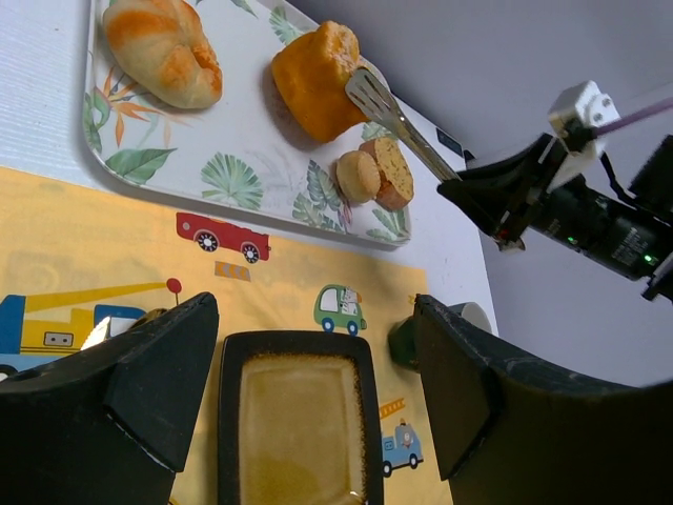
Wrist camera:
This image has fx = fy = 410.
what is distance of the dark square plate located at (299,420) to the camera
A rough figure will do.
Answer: Close to 16 inches.
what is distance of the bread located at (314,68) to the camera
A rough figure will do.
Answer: Close to 17 inches.
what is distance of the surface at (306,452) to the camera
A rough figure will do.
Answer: Close to 16 inches.
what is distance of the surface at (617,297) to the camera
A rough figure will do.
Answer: Close to 29 inches.
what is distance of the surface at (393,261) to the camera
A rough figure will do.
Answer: Close to 24 inches.
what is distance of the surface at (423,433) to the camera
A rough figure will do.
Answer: Close to 21 inches.
